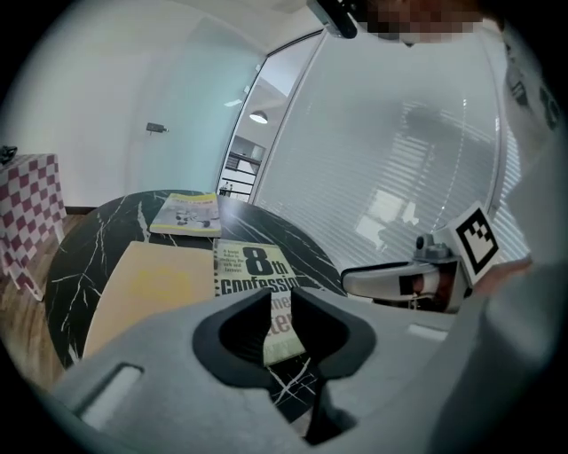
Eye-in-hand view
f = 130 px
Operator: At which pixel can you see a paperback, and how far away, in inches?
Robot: [254, 265], 10.5 inches
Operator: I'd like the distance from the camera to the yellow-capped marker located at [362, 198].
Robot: I don't see any yellow-capped marker in this image.
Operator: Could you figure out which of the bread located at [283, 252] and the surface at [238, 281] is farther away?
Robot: I can't see the bread here.
